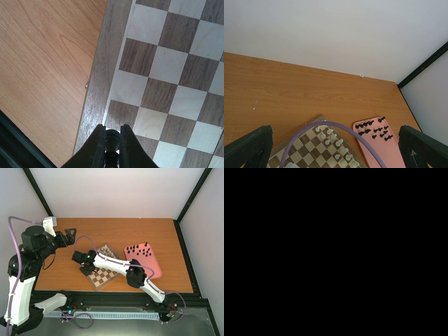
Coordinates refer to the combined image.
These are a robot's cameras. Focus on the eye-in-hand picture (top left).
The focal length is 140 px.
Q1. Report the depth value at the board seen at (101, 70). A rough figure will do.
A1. 13 cm

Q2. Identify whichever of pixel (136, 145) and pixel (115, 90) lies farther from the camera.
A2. pixel (115, 90)

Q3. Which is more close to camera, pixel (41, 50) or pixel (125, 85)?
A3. pixel (125, 85)

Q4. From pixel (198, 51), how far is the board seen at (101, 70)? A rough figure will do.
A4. 9 cm

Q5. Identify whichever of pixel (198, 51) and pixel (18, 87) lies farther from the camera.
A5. pixel (18, 87)

